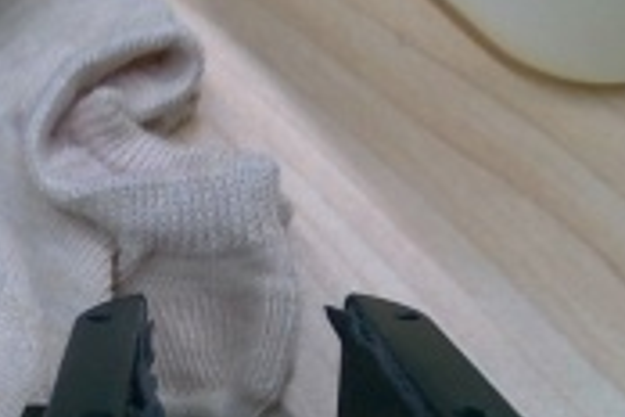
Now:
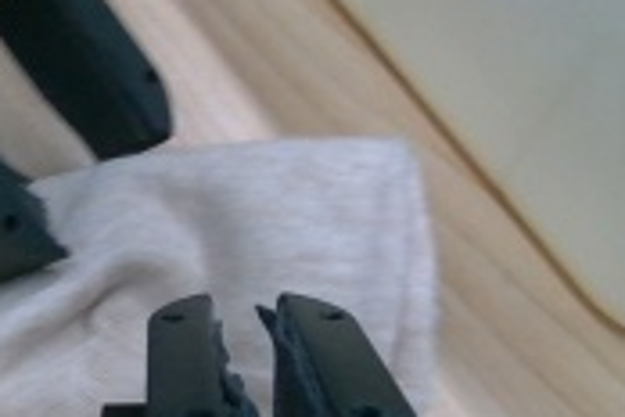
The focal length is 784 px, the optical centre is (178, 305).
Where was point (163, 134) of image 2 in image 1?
moved
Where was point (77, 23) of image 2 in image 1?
moved
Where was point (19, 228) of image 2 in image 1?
moved
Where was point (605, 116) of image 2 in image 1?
out of view
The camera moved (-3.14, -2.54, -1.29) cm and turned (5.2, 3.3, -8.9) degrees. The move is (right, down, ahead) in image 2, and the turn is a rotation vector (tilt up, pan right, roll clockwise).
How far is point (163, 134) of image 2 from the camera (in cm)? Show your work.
In image 1: it moved, so can't triangulate
Estimated depth ≈ 15.3 cm
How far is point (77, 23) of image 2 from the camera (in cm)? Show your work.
In image 1: it moved, so can't triangulate
Estimated depth ≈ 14.3 cm
